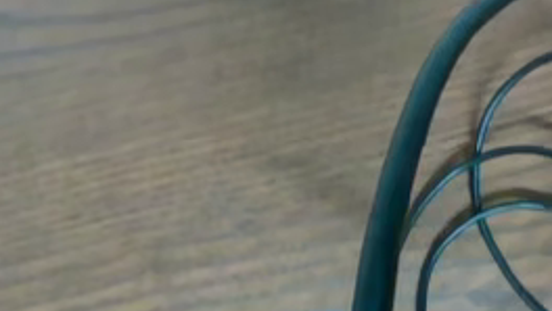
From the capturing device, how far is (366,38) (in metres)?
0.367

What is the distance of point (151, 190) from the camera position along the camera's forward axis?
0.366 m

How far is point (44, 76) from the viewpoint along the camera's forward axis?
1.259 feet

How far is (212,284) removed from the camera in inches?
13.91

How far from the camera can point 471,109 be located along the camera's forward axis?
0.353m

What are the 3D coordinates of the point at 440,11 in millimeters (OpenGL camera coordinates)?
(91, 80, -365)

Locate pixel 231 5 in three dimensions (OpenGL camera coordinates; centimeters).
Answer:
(-2.4, 8.4, -37.9)

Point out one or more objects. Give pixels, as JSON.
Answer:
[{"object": "black cable", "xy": [406, 142]}]

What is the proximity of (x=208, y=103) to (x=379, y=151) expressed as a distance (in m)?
0.095

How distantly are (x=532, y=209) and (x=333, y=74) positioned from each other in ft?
0.415

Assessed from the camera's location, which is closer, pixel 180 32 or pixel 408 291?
pixel 408 291

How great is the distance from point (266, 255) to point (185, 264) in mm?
42

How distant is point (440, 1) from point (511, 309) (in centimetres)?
16.9

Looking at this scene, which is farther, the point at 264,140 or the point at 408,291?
the point at 264,140

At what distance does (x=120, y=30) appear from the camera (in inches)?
15.10

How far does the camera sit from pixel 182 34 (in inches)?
14.92

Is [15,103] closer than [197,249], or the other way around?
[197,249]

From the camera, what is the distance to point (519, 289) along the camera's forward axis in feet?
1.091
